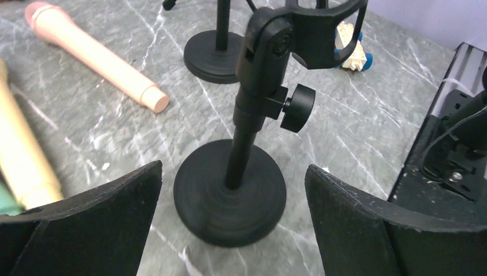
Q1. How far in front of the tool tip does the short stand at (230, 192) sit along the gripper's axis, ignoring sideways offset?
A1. Along where the gripper points, the separation between its tips and the short stand at (230, 192) is 3.2 cm.

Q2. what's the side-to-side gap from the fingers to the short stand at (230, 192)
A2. The left/right gap between the gripper fingers and the short stand at (230, 192) measures 0.7 cm to the left.

